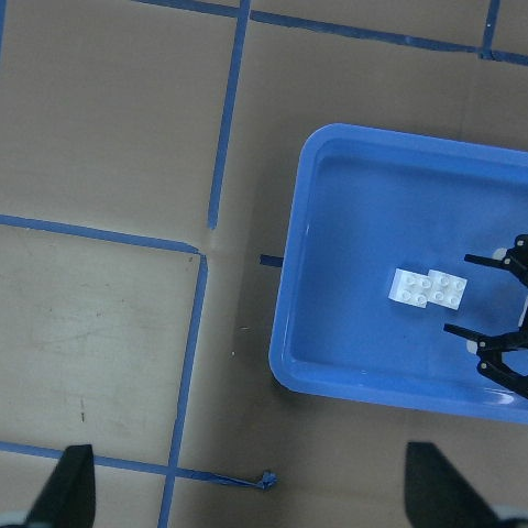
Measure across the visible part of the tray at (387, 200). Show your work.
Physical size ≈ 26.4 cm
Opposite edges: (412, 408), (451, 141)
Size in the image = √((451 − 412)² + (408 − 141)²) = 270 px
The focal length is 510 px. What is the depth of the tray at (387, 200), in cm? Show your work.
Depth = focal length × physical size ÷ size in the image = 510 × 26.4 ÷ 270 = 49.9 cm
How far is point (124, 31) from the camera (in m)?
0.509
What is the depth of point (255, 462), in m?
0.543
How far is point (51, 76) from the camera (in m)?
0.512
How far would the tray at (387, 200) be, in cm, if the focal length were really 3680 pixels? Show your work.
Depth = focal length × physical size ÷ size in the image = 3680 × 26.4 ÷ 270 = 359.8 cm
